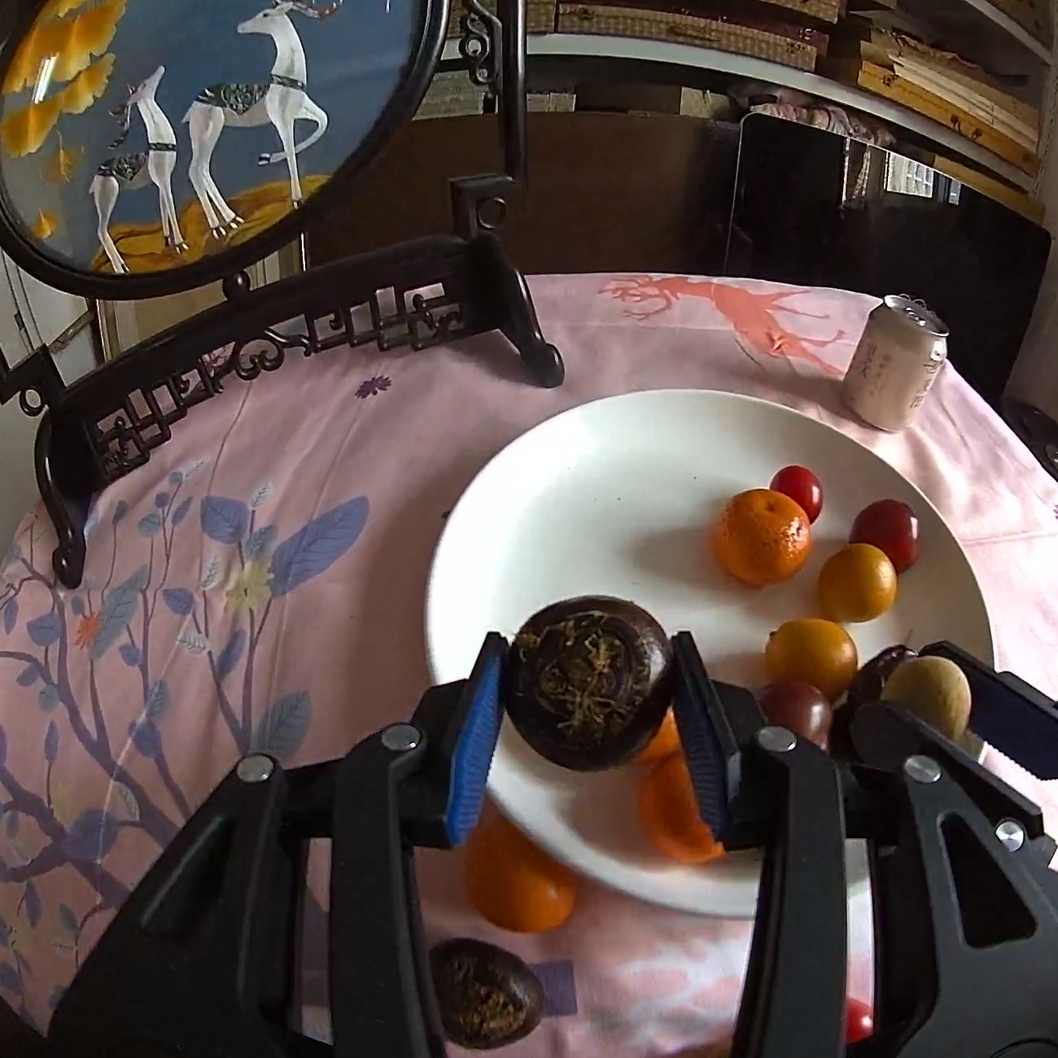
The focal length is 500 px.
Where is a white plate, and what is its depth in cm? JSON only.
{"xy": [606, 497], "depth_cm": 24.9}
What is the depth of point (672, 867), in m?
0.132
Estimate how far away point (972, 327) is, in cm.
93.2
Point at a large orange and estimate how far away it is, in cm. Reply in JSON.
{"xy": [759, 531], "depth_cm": 20.3}
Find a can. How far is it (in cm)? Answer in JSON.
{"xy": [900, 354], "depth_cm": 28.0}
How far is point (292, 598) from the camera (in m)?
0.203
